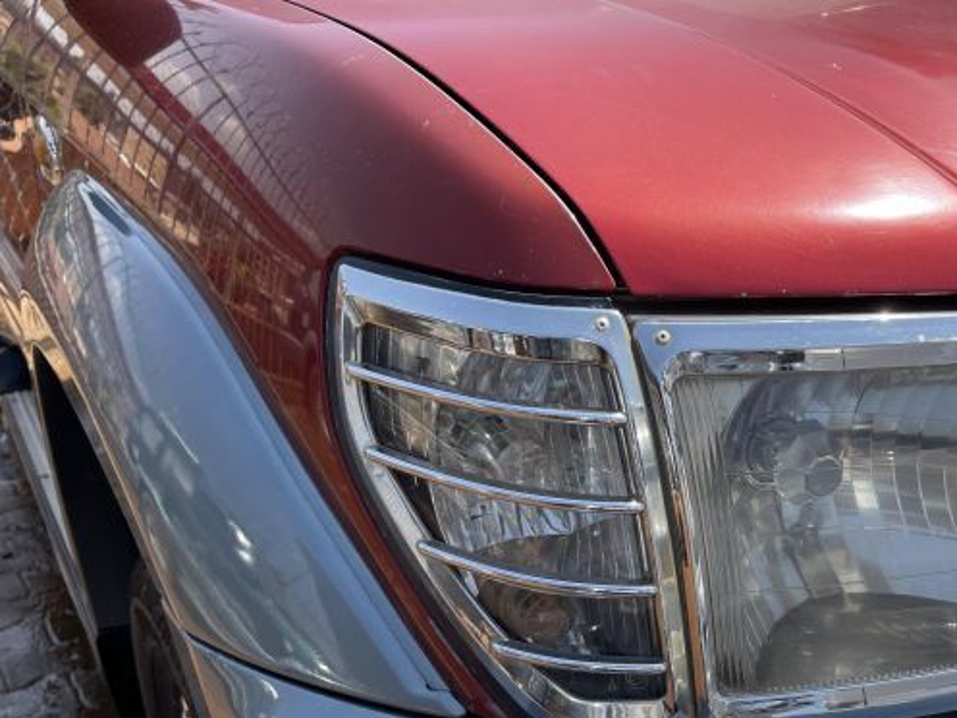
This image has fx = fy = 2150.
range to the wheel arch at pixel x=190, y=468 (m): 1.20
